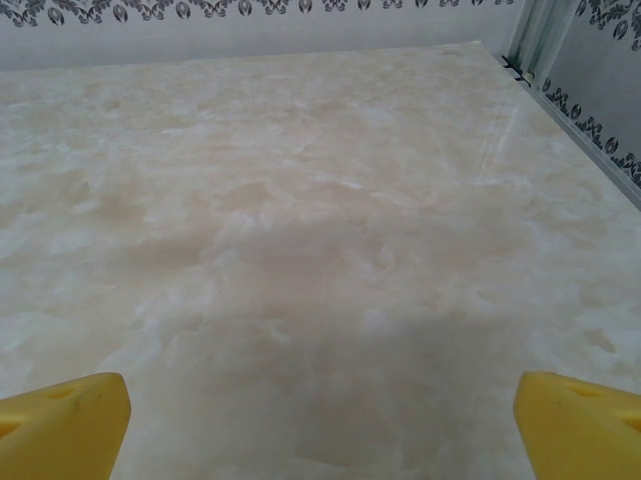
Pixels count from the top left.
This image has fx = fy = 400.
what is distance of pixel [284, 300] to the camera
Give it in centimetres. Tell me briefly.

Roughly 20.9 cm from the viewpoint.

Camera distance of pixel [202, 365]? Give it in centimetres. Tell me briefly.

18.5 cm from the camera.

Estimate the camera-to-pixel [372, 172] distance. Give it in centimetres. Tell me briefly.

Roughly 28.0 cm.

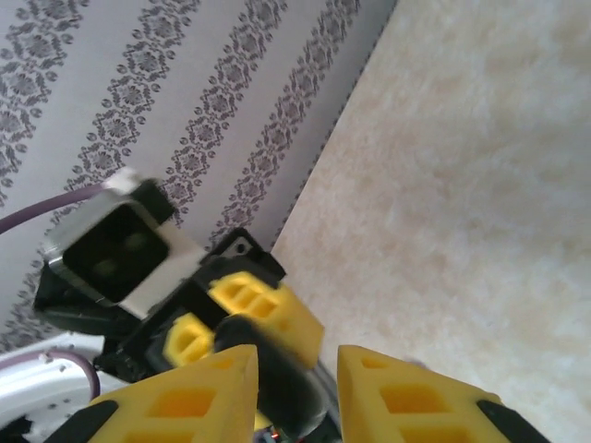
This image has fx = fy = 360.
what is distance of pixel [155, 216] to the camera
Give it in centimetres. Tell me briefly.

Roughly 18.3 cm from the viewpoint.

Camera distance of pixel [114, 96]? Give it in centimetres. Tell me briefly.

58.7 cm from the camera.

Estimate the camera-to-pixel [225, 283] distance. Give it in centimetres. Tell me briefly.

Roughly 18.0 cm.

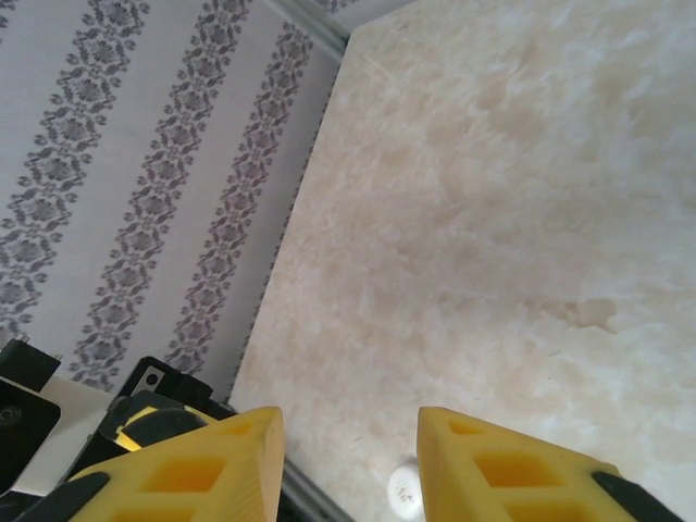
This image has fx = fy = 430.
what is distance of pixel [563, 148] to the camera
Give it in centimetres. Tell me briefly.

Roughly 41.1 cm from the viewpoint.

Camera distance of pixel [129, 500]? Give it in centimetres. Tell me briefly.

5.8 cm from the camera.

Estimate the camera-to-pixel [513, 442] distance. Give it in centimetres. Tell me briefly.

Roughly 7.3 cm.

